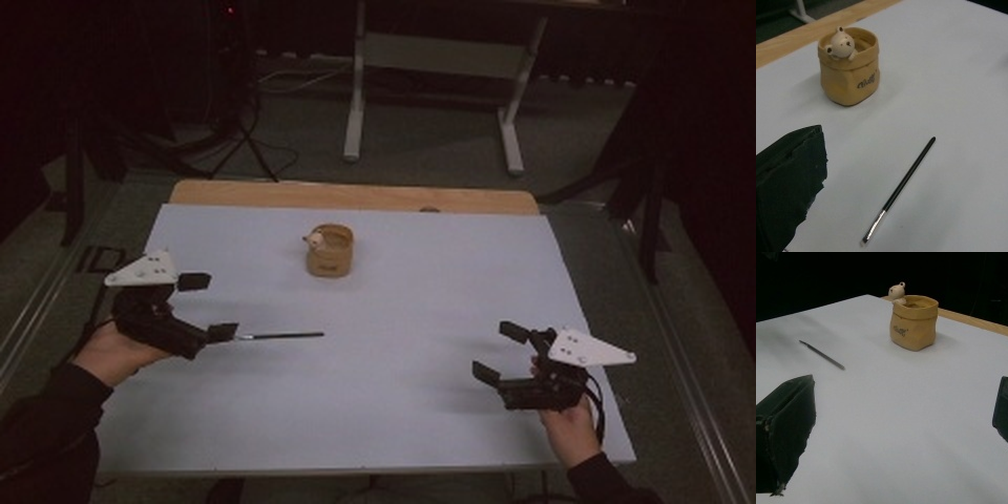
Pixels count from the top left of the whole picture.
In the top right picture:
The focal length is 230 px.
Would a ruler show the tan bag-shaped pot at column 850, row 66 as wider than 5 cm? Format: JSON
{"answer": true}

length the tan bag-shaped pot at column 850, row 66 please
[centimetres] Format: JSON
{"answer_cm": 10.7}

